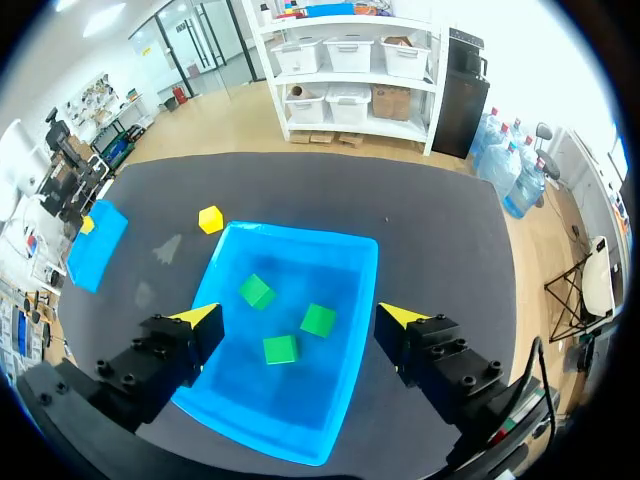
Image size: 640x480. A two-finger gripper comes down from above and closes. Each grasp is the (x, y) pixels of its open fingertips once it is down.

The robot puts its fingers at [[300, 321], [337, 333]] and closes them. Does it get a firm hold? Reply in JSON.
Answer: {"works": true}

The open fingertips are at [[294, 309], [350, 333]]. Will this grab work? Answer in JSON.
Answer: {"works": false, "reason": "blocked"}

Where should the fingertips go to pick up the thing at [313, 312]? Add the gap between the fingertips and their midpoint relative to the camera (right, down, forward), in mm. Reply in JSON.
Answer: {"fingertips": [[317, 342], [321, 303]], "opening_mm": 47, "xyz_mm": [13, 103, 228]}

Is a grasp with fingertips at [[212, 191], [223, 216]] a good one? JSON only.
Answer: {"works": false, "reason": "finger_hits_object"}

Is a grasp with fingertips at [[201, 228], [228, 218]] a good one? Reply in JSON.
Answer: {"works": true}

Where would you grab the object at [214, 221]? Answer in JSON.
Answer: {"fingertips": [[200, 228], [229, 218]]}

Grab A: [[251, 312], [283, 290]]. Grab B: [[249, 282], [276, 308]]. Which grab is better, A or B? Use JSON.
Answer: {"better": "A", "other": "blocked"}

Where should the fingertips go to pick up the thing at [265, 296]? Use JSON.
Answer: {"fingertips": [[254, 322], [275, 272]]}

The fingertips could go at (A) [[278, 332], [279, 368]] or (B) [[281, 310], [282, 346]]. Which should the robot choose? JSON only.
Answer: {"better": "A", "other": "finger_hits_object"}

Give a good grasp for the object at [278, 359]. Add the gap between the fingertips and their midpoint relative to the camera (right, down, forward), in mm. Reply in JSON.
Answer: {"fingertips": [[285, 325], [285, 374]], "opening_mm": 61, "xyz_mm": [-26, 134, 216]}

